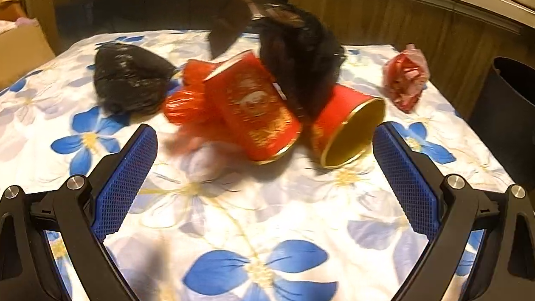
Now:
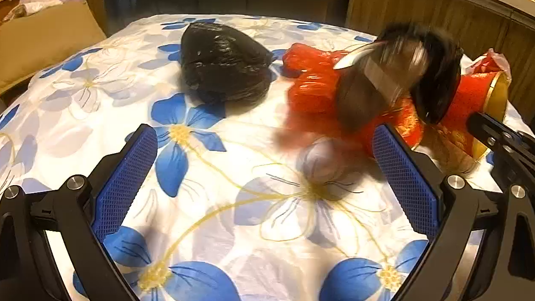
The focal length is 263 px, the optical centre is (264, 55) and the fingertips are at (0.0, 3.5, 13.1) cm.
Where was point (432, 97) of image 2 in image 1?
[310, 98]
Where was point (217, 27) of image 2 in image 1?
[123, 47]
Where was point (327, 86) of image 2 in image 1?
[201, 95]
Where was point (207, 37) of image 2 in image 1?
[111, 56]
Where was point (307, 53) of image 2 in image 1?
[197, 65]
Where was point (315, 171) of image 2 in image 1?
[196, 171]
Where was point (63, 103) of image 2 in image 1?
[8, 119]
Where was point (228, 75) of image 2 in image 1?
[124, 89]
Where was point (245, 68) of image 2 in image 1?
[138, 82]
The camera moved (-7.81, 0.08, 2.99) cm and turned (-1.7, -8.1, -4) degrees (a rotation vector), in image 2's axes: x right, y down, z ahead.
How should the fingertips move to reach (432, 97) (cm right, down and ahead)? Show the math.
In image 1: (310, 98)
Lens distortion: too large to triangulate
Estimated depth ≈ 19.2 cm
Right of the camera ≈ 14.6 cm
Down from the camera ≈ 3.7 cm
Offset = (right, down, depth) − fingertips = (14.6, 3.7, 19.2) − (0.0, 3.5, 13.1) = (14.6, 0.2, 6.1) cm
Is that point where the fingertips would close? no
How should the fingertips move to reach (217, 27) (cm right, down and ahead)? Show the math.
In image 1: (123, 47)
Lens distortion: too large to triangulate
Estimated depth ≈ 26.5 cm
Right of the camera = (x − centre x) × depth / focal length = (217 − 264) × 26.5 / 263 = -4.7 cm
Down from the camera = (y − centre y) × depth / focal length = (27 − 55) × 26.5 / 263 = -2.8 cm
Offset = (right, down, depth) − fingertips = (-4.7, -2.8, 26.5) − (0.0, 3.5, 13.1) = (-4.7, -6.3, 13.4) cm
Is that point where the fingertips would close? no
